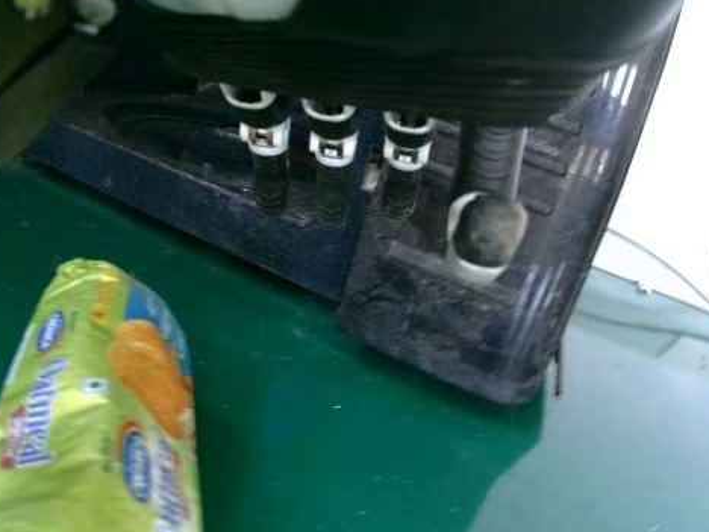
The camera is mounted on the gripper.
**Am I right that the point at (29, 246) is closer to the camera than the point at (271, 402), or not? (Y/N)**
N

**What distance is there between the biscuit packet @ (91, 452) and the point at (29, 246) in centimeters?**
20.5

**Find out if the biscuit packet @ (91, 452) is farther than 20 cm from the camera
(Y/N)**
N

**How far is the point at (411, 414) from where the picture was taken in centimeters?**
24.1

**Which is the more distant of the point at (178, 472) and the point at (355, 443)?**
point at (355, 443)

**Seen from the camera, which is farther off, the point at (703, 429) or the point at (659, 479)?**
point at (703, 429)

